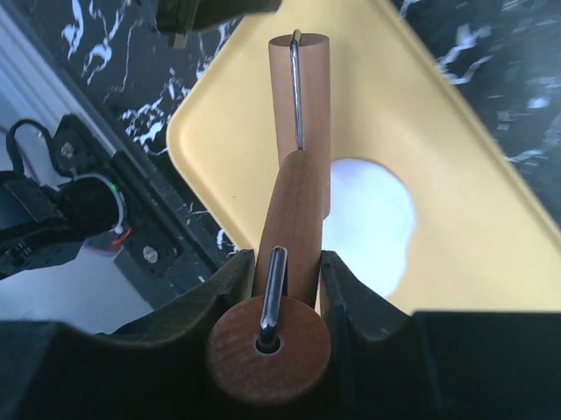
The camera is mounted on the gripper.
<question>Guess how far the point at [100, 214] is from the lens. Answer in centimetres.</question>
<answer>39.4cm</answer>
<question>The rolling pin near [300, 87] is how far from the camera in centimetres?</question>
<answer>18.8cm</answer>
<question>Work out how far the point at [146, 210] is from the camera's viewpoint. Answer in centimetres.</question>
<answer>41.3cm</answer>
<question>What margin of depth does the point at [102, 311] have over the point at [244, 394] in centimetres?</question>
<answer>46.6cm</answer>
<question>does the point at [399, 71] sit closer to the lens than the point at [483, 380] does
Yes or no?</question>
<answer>no</answer>
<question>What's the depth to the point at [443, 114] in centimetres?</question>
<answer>23.8cm</answer>
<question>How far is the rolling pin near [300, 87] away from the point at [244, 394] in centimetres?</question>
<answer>15.1cm</answer>
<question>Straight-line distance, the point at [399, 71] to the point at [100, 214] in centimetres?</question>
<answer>31.4cm</answer>
